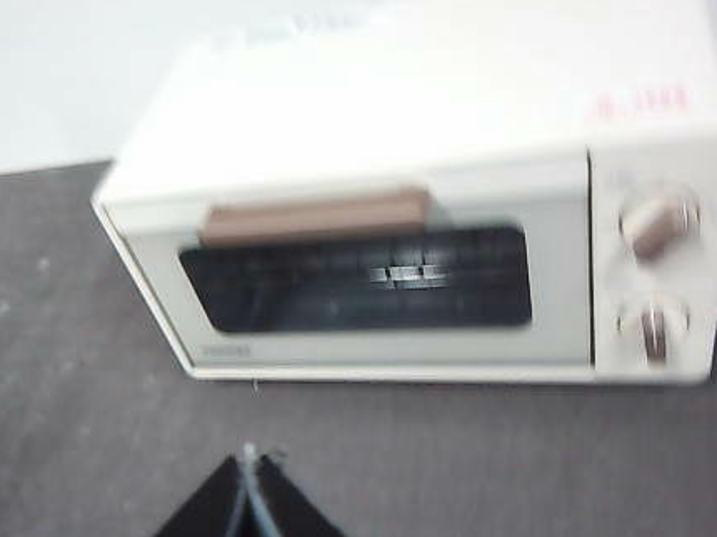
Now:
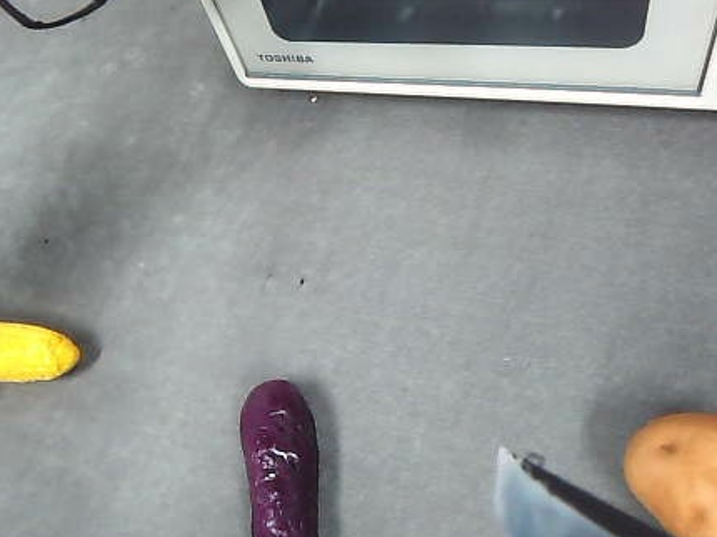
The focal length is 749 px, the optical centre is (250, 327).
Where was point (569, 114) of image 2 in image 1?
[485, 389]
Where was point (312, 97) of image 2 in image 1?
[255, 386]
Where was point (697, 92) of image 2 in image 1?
[591, 363]
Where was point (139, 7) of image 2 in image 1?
[97, 314]
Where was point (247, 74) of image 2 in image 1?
[193, 365]
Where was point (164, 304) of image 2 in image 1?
out of view
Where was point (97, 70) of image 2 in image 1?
[56, 369]
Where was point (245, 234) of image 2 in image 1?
hidden
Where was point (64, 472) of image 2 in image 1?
out of view
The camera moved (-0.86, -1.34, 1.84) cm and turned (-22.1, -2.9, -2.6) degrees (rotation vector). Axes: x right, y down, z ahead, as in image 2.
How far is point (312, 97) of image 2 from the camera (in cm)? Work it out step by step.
Match in image 1: (255, 386)
Lens distortion: small
Without the rotation = (255, 386) rotated by (22.1, 2.9, 2.6) degrees = (299, 90)
Shift in x = 299 - 312 = -13 px
Pixels from centre = 299 - 250 = 49 px
Depth = (focal length · move right - pixels from centre · move ahead) / shift = (749 · (-0.86) - 49 · 1.84) / (-13) = (-644.14 - 90.16) / (-13) = -734.3 / (-13) = 56.5 cm
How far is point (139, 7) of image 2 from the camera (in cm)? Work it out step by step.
Match in image 1: (97, 314)
Lens distortion: small
Without the rotation = (97, 314) rotated by (22.1, 2.9, 2.6) degrees = (133, 2)
Shift in x = 133 - 139 = -6 px, too small to triangulate
Depth ≈ 66.6 cm
